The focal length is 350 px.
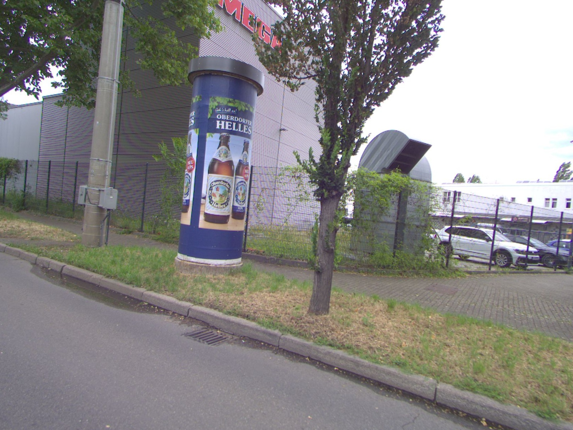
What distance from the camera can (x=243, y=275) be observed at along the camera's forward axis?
7.26 m

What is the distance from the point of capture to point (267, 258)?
1018 centimetres

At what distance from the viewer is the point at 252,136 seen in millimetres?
7644

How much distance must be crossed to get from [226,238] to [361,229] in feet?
14.5

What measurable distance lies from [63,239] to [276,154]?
533 inches

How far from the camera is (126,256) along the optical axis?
318 inches

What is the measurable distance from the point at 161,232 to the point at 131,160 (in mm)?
7620

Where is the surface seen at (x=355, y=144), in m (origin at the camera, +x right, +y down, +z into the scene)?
(0.95, -0.92, 4.87)

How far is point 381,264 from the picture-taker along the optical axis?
33.9 feet

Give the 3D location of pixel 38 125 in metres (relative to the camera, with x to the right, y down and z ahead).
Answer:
(-17.59, -6.06, 25.25)

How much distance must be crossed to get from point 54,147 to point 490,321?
84.8ft

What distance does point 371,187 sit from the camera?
988 cm

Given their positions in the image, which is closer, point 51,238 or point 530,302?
point 530,302

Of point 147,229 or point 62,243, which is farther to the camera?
point 147,229

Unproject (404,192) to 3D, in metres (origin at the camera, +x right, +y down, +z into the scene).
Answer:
(3.53, -0.64, 10.55)

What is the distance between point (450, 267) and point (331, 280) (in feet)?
28.4

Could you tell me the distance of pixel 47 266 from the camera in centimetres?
756

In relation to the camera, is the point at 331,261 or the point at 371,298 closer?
the point at 331,261

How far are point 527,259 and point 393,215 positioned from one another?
674cm

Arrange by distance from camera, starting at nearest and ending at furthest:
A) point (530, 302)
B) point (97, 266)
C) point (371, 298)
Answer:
point (371, 298) < point (97, 266) < point (530, 302)

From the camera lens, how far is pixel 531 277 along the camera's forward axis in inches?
518

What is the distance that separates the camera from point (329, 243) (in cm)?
476

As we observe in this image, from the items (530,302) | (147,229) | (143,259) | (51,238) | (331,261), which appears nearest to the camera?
(331,261)
